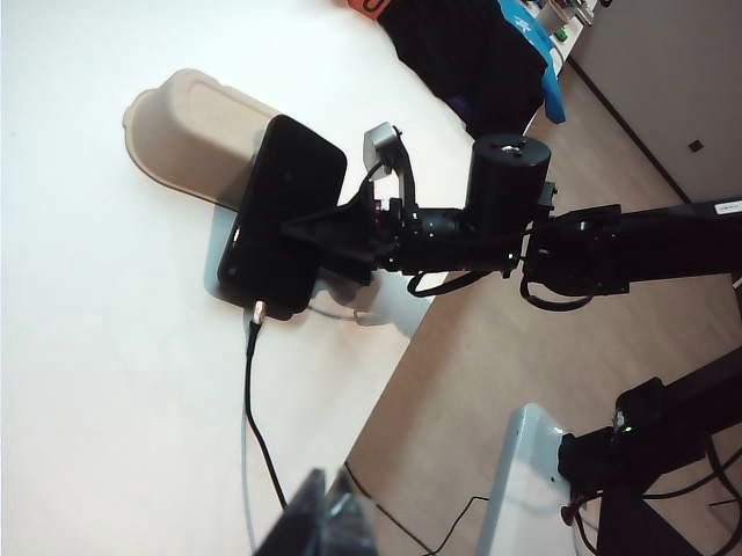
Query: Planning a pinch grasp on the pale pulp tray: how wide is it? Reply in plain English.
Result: Maybe 5 inches.
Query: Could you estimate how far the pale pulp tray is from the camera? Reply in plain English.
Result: 17 inches.
